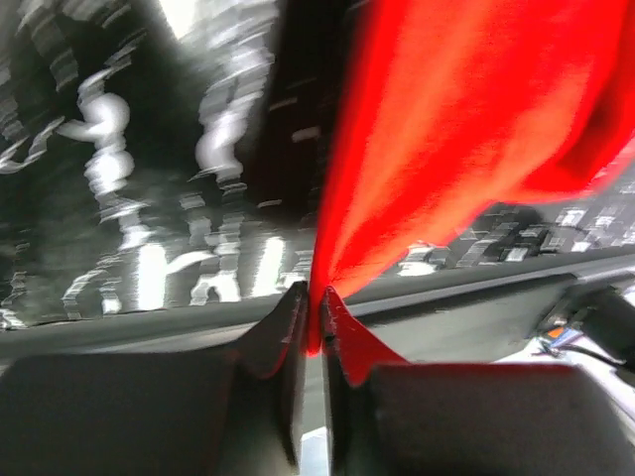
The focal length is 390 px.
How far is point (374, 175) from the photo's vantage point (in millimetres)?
151

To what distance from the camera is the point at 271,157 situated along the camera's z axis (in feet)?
0.439

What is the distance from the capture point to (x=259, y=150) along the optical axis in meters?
0.130

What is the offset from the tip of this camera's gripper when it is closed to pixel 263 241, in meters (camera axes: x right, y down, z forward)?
(-0.021, -0.019, 0.008)

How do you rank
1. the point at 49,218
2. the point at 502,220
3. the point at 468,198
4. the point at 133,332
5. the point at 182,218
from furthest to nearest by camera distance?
the point at 502,220, the point at 468,198, the point at 133,332, the point at 182,218, the point at 49,218

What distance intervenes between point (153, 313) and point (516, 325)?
367 mm

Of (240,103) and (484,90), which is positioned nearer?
(240,103)

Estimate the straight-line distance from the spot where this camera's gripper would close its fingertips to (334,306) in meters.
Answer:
0.033

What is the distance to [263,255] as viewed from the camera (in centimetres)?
16.2

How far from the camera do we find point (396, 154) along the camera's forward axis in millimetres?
150

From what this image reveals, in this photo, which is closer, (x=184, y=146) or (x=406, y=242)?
(x=184, y=146)

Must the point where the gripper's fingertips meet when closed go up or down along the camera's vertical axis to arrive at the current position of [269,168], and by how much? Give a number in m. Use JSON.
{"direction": "up", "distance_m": 0.045}

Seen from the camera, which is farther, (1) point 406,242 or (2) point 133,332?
(1) point 406,242

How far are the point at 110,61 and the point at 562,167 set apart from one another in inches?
7.73

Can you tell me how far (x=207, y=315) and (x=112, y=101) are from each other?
3.91 inches

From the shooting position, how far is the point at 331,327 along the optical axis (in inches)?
3.91

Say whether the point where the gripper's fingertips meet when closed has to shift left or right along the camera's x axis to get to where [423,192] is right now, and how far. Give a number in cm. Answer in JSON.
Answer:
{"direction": "right", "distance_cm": 4.8}

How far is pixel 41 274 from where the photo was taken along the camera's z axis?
0.396ft

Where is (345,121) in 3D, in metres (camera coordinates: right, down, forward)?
(0.009, -0.042, 0.135)

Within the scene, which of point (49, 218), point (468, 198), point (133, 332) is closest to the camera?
point (49, 218)

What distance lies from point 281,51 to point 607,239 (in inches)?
15.83

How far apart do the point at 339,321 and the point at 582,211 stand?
0.283 m

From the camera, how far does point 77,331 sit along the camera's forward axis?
5.62 inches

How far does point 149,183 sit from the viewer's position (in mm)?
119

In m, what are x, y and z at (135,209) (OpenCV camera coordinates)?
(-0.058, -0.010, 0.123)

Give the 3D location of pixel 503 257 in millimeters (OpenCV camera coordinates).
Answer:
(135, 11, 281)

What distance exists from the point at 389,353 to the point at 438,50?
4.12 inches
